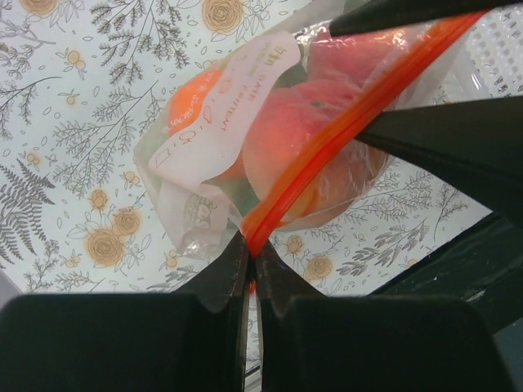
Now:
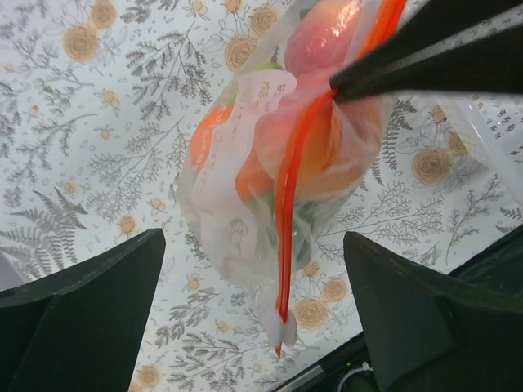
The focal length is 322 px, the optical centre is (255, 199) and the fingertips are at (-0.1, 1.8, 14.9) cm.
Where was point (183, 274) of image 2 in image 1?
[160, 252]
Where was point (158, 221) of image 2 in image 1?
[132, 196]
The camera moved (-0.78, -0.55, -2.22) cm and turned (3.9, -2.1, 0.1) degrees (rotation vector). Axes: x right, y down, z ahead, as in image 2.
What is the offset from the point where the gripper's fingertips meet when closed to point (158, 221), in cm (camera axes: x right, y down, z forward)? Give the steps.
In image 1: (132, 196)
Lens distortion: small
With the camera's turn undone = (132, 196) rotated by (-3.9, 2.1, -0.1) degrees = (145, 218)
Disparity in x = 145 − 158 = -13 px
Pixels from centre = 145 − 255 = -110 px
Depth = (focal length × move right − pixels from centre × move ahead) ÷ disparity = (322 × (-0.78) − (-110) × (-2.22)) ÷ (-13) = (-251.16 − 244.2) ÷ (-13) = -495.36 ÷ (-13) = 38.1 cm
Right of the camera = (x − centre x) × depth ÷ focal length = (158 − 255) × 38.1 ÷ 322 = -11.5 cm
Down from the camera = (y − centre y) × depth ÷ focal length = (221 − 199) × 38.1 ÷ 322 = 2.6 cm
Offset = (right, down, depth) − fingertips = (-11.5, 2.6, 38.1) − (-0.1, 1.8, 14.9) = (-11.4, 0.8, 23.2) cm
Is that point where the fingertips would close? no
